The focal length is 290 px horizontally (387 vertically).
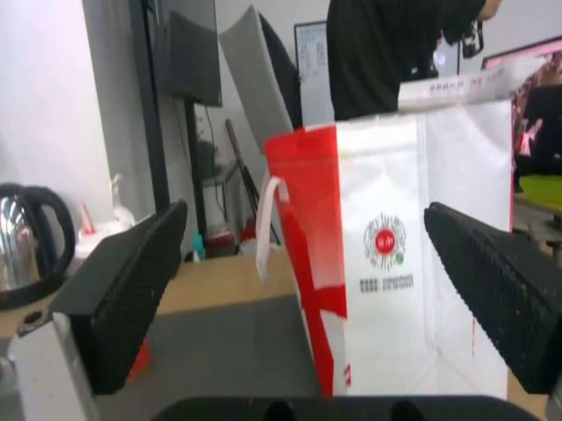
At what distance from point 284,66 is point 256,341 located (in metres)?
1.517

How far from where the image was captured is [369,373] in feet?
1.039

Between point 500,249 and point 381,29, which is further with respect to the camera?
point 381,29

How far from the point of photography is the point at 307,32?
253.0 cm

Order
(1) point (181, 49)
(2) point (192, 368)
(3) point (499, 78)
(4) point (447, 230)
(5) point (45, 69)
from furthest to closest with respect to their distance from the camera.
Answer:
(1) point (181, 49), (5) point (45, 69), (2) point (192, 368), (3) point (499, 78), (4) point (447, 230)

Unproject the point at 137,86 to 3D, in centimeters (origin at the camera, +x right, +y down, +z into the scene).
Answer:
(-49.6, -31.3, 97.3)

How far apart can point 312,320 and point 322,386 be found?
72 millimetres

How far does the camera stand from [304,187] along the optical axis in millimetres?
331

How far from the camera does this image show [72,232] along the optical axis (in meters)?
0.794

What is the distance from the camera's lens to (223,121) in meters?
2.721

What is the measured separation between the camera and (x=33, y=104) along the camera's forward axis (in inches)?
30.49

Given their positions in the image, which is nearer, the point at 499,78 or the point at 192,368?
the point at 499,78

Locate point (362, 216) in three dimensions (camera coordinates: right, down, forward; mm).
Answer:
(85, 7, 299)

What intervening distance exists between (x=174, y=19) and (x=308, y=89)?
1784mm

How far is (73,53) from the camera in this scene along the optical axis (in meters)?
0.763

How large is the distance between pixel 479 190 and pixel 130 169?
3.096ft

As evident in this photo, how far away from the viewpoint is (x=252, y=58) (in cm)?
164.7

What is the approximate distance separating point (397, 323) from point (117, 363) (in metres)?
0.294

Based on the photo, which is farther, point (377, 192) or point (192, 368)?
point (192, 368)

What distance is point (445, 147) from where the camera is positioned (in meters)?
0.289

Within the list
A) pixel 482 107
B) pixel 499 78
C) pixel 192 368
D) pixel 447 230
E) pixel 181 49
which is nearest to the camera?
pixel 447 230

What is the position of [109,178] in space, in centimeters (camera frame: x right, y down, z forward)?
(-50.4, -6.3, 82.6)

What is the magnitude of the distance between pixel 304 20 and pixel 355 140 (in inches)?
110.89
